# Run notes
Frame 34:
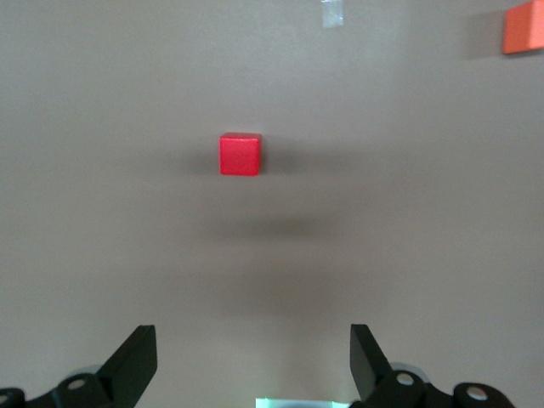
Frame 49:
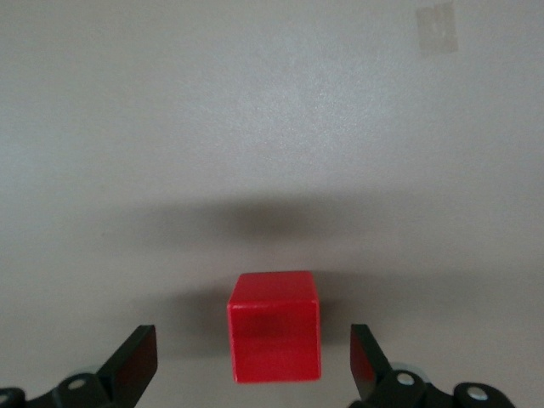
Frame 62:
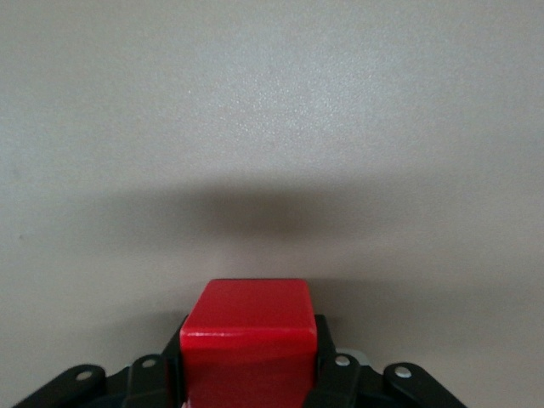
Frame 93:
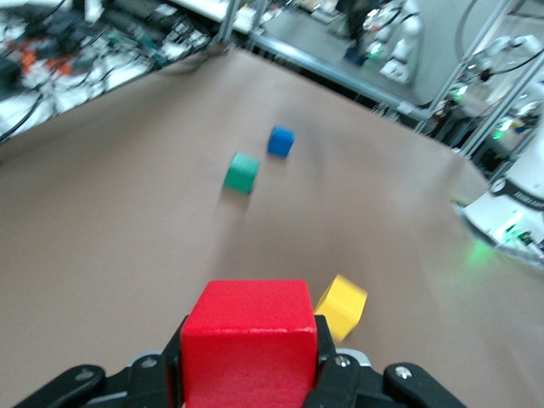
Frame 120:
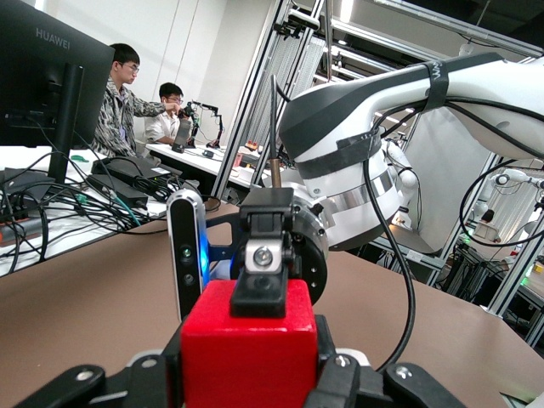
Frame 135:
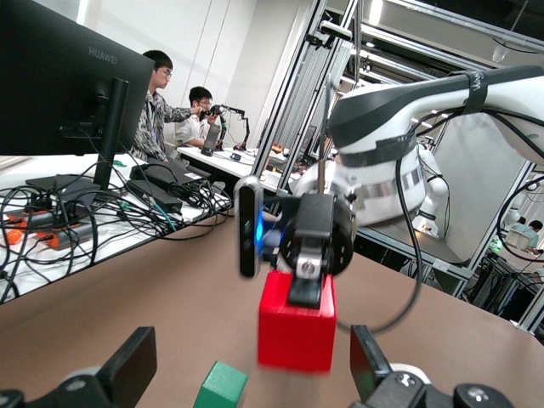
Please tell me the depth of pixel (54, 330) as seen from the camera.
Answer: In this image, the depth of pixel (54, 330) is roughly 46.7 centimetres.
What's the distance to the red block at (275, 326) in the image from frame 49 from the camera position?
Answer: Measured from the camera, the red block at (275, 326) in the image from frame 49 is 18.1 centimetres away.
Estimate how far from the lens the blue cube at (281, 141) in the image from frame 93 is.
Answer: The depth of the blue cube at (281, 141) in the image from frame 93 is 77.0 centimetres.
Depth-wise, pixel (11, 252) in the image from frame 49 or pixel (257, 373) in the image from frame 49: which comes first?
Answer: Between pixel (11, 252) in the image from frame 49 and pixel (257, 373) in the image from frame 49, the one more in the foreground is pixel (257, 373) in the image from frame 49.
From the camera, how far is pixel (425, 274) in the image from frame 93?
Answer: From the lens, pixel (425, 274) in the image from frame 93 is about 63.6 centimetres away.
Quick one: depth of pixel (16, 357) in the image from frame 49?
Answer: The distance between the lens and pixel (16, 357) in the image from frame 49 is 23.7 centimetres.
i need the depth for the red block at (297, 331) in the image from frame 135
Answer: Along the camera's viewing axis, the red block at (297, 331) in the image from frame 135 is 30.1 centimetres out.
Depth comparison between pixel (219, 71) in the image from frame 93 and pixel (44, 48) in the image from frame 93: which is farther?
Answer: Measured from the camera, the farther of pixel (219, 71) in the image from frame 93 and pixel (44, 48) in the image from frame 93 is pixel (219, 71) in the image from frame 93.
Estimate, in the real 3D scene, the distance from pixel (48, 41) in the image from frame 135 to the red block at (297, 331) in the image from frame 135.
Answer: Measured point to point, pixel (48, 41) in the image from frame 135 and the red block at (297, 331) in the image from frame 135 are 80.7 centimetres apart.
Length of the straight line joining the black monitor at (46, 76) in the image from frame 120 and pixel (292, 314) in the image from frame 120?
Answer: The distance of the black monitor at (46, 76) in the image from frame 120 from pixel (292, 314) in the image from frame 120 is about 98.4 centimetres.
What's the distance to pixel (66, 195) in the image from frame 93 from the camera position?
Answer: The z-distance from the camera to pixel (66, 195) in the image from frame 93 is 45.3 centimetres.
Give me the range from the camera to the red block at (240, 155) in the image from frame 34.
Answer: The camera sees the red block at (240, 155) in the image from frame 34 at a depth of 41.3 centimetres.
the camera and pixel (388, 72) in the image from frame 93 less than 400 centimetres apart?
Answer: Yes
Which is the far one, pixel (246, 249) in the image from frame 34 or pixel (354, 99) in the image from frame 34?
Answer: Out of pixel (246, 249) in the image from frame 34 and pixel (354, 99) in the image from frame 34, the one further from the camera is pixel (246, 249) in the image from frame 34.
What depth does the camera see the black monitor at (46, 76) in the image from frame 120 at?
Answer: The range from the camera to the black monitor at (46, 76) in the image from frame 120 is 82.4 centimetres.
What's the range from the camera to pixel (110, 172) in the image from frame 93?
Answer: Pixel (110, 172) in the image from frame 93 is at a depth of 52.4 centimetres.
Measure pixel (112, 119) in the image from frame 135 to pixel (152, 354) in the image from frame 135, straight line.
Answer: Straight-line distance, pixel (112, 119) in the image from frame 135 to pixel (152, 354) in the image from frame 135: 91.6 centimetres.
